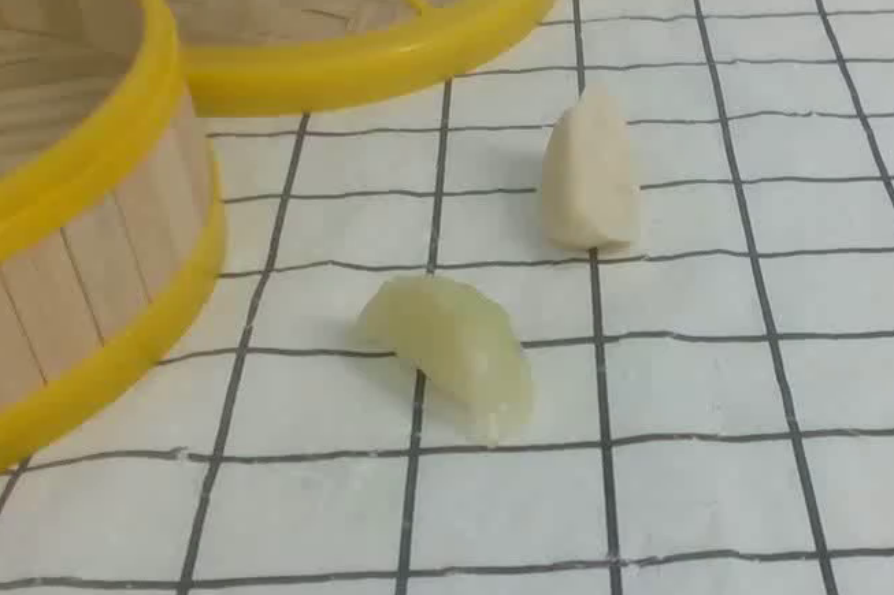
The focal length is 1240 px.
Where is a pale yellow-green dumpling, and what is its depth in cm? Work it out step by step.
Pixel: (430, 315)
Opposite edges: (387, 281), (530, 408)
Apparent size = √((530 − 387)² + (408 − 281)²) = 191 px
True size ≈ 5.1 cm
Distance from the camera = focal length × true size / apparent size = 1240 × 5.1 / 191 = 33.1 cm
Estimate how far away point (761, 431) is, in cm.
31.6
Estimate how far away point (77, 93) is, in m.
0.394
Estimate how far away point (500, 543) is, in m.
0.290
